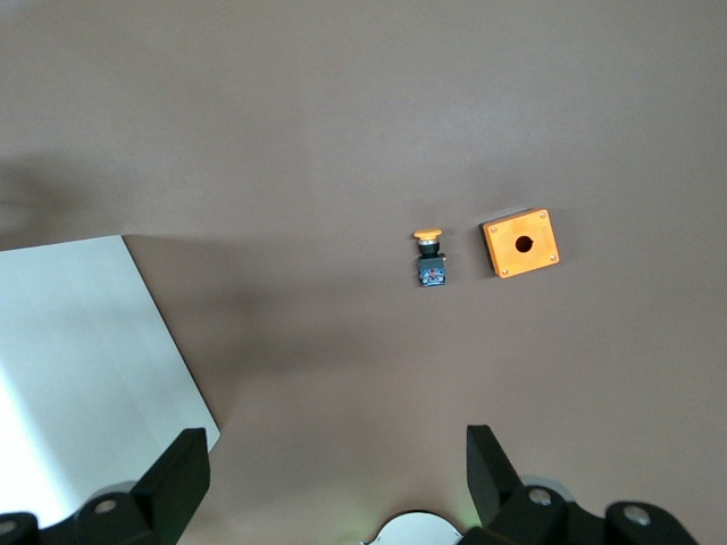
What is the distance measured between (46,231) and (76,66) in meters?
0.244

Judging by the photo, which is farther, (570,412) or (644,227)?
(570,412)

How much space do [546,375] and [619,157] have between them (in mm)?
322

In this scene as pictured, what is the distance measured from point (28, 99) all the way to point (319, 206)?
1.460 feet

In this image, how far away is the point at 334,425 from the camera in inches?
26.91

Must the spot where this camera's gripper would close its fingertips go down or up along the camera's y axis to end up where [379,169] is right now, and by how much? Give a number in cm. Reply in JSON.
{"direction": "up", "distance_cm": 20.5}

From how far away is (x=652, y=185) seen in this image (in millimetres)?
591

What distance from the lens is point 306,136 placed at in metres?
0.609

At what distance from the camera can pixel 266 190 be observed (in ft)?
2.055

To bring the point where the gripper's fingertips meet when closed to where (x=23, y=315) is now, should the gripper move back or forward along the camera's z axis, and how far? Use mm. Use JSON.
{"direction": "forward", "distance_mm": 275}

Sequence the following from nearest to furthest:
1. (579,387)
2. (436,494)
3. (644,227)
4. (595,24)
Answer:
(595,24)
(644,227)
(579,387)
(436,494)

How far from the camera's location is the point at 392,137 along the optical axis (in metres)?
0.603

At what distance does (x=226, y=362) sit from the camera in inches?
26.62

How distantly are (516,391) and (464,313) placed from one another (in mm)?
144

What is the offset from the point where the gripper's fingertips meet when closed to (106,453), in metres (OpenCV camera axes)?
(-0.269, 0.133, 0.304)

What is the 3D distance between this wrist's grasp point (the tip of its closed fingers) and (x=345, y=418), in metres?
0.542

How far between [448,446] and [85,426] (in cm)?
48.8

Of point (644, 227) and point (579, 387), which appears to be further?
point (579, 387)

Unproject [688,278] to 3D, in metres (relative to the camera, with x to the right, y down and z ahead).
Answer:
(0.452, 0.006, 0.610)

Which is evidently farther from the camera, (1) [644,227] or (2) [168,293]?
(2) [168,293]

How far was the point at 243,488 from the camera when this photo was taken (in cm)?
71.3

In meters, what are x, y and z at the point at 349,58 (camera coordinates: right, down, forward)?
(-0.023, -0.290, 0.587)

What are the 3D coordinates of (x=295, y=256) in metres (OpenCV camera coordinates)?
(-0.102, -0.027, 0.641)

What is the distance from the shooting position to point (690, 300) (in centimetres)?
61.5

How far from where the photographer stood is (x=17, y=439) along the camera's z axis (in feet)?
1.299

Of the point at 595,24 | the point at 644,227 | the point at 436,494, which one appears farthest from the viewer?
the point at 436,494

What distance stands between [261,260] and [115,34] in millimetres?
369
